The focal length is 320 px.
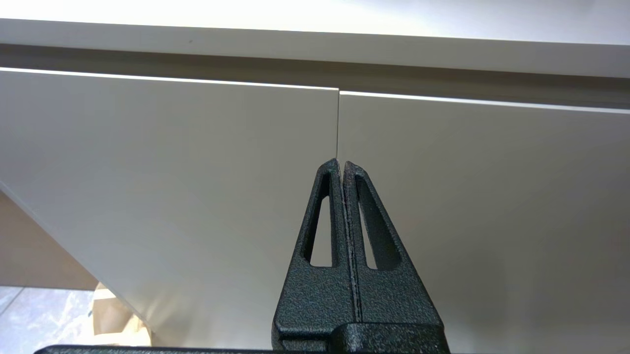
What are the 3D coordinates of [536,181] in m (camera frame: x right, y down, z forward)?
(0.218, 0.000, 0.312)

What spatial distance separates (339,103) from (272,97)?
0.062m

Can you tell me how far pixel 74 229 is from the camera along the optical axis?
53.7 centimetres

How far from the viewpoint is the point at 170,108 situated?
1.063 ft

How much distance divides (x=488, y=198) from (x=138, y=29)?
375 millimetres

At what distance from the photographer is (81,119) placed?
13.95 inches

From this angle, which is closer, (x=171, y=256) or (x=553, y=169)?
(x=553, y=169)

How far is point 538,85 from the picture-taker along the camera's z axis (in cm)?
25.7

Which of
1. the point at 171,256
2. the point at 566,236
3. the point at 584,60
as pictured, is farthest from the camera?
the point at 171,256

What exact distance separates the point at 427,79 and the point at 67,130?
0.399 metres

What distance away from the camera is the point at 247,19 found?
0.889 feet

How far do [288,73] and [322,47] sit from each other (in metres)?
0.040

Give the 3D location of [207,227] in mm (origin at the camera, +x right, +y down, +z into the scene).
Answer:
(-158, 67, 465)

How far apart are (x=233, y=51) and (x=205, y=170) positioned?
0.516 ft

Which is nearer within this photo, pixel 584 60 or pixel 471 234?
pixel 584 60

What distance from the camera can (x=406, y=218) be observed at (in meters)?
0.381

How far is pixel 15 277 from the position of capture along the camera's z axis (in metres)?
1.069

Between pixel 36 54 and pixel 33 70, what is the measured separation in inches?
0.78

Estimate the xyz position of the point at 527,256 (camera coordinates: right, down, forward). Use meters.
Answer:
(0.263, 0.093, 0.393)

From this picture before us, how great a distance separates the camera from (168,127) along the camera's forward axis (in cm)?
34.2

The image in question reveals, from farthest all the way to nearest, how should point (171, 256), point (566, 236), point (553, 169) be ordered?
point (171, 256)
point (566, 236)
point (553, 169)

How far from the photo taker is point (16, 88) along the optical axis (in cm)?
33.9
